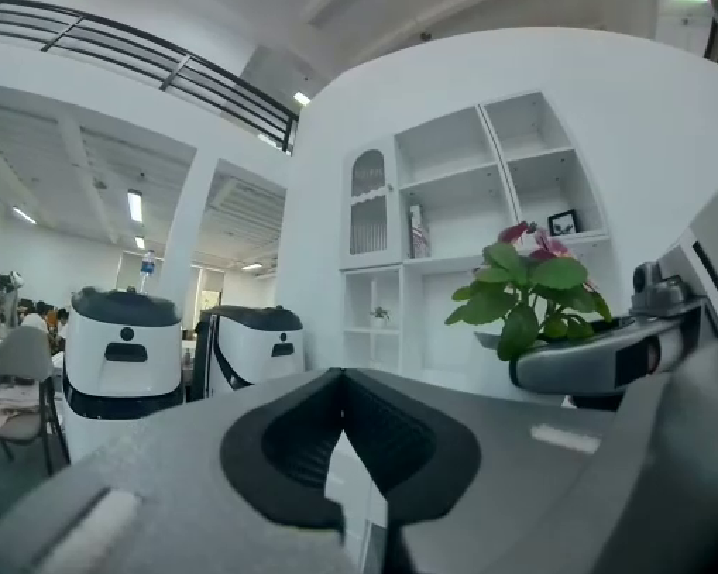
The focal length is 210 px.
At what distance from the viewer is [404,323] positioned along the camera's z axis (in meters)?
0.756

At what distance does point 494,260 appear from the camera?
0.132 meters

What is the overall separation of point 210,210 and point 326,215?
7.151 feet

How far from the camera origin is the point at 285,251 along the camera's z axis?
1.833 metres

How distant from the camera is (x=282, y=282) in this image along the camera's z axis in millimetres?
1787

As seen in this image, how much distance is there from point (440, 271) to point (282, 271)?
1380 mm

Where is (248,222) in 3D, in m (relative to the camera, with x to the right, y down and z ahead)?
(-1.889, -1.107, 3.263)

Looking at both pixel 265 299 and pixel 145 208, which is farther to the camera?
pixel 265 299

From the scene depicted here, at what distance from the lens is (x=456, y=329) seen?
89.3cm

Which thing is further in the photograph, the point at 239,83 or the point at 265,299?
the point at 265,299

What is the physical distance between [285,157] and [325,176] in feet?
2.749

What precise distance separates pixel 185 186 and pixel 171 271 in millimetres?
689

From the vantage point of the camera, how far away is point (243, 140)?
160.5 centimetres

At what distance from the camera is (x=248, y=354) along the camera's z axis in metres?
1.011

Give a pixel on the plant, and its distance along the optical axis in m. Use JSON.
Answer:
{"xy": [525, 284], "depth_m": 0.116}

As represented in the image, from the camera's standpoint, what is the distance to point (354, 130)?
57.85 inches

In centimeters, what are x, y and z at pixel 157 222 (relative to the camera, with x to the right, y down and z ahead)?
(-365.7, -112.3, 278.9)

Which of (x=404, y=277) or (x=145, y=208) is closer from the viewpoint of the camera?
(x=404, y=277)
